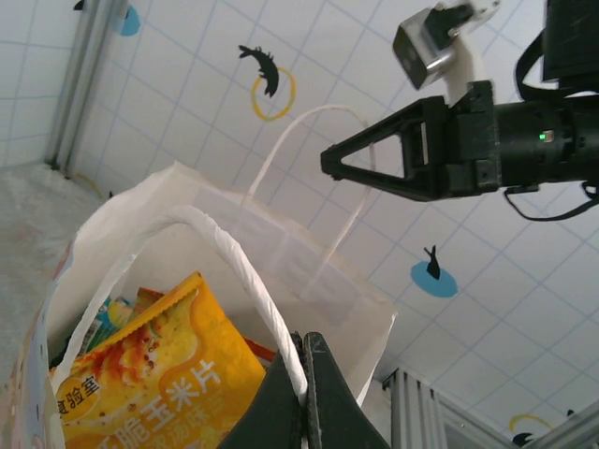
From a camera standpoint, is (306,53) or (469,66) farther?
(306,53)

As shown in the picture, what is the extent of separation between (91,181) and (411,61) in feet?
2.08

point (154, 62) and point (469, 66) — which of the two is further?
point (154, 62)

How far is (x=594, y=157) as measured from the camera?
222mm

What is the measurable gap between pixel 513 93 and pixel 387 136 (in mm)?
349

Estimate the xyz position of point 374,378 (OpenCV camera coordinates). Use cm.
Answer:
(14.0, 27.9, 67.0)

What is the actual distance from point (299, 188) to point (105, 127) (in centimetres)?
36.0

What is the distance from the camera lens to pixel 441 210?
56.2 centimetres

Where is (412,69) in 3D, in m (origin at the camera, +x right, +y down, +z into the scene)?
(0.082, -0.113, 0.262)

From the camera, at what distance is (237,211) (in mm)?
294

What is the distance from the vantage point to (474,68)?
0.23 metres

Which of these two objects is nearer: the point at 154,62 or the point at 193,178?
the point at 193,178

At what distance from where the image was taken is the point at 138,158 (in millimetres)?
645

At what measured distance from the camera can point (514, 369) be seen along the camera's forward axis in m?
0.63

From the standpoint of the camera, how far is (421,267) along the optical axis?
60.0 centimetres

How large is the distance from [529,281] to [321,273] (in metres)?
0.44

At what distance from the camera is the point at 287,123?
0.57 m

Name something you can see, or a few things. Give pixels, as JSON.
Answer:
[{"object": "cord handle", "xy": [240, 262]}]
